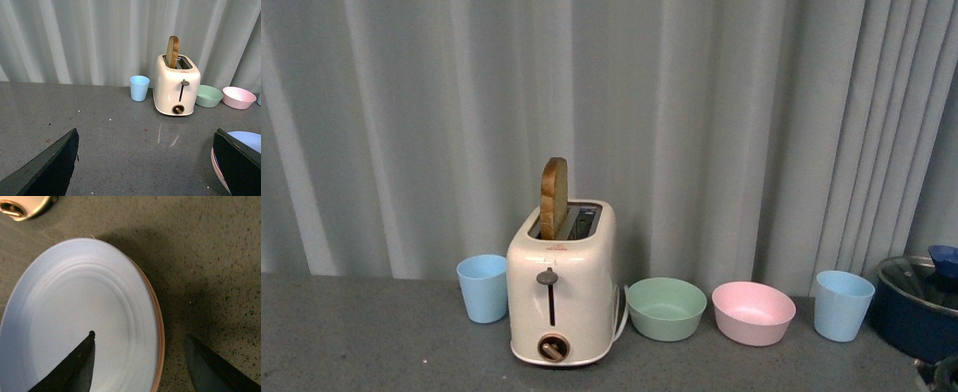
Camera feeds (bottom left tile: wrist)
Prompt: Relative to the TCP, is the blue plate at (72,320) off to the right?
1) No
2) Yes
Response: 1

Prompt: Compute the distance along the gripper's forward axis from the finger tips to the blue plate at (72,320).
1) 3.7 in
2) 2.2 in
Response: 1

